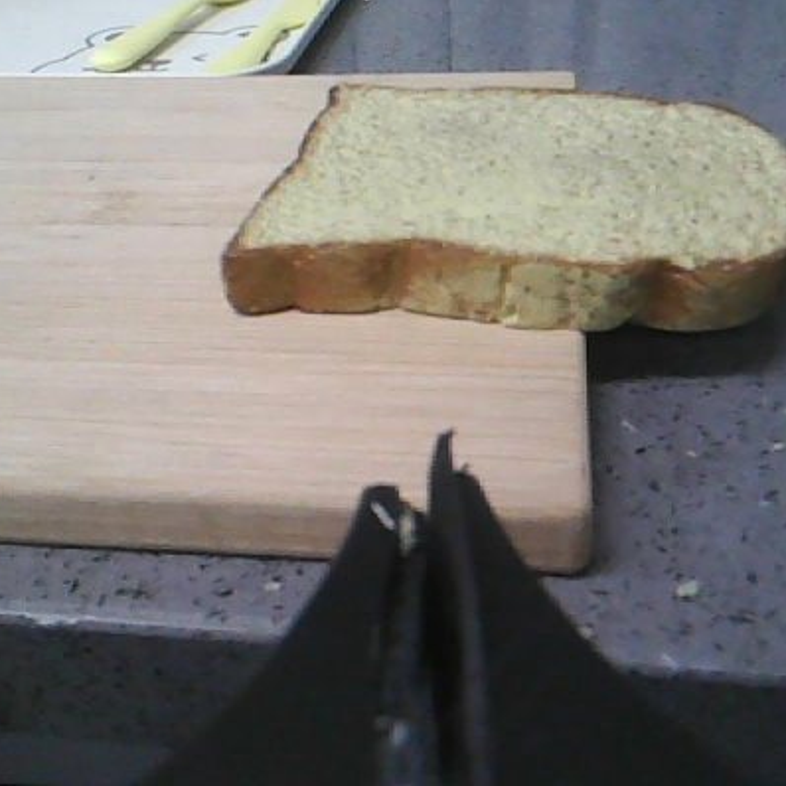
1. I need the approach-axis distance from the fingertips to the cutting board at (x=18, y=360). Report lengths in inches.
4.5 inches
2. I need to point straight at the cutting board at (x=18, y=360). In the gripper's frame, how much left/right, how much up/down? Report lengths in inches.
left 3.8 inches / down 1.1 inches
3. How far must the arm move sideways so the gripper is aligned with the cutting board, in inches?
left 3.8 inches
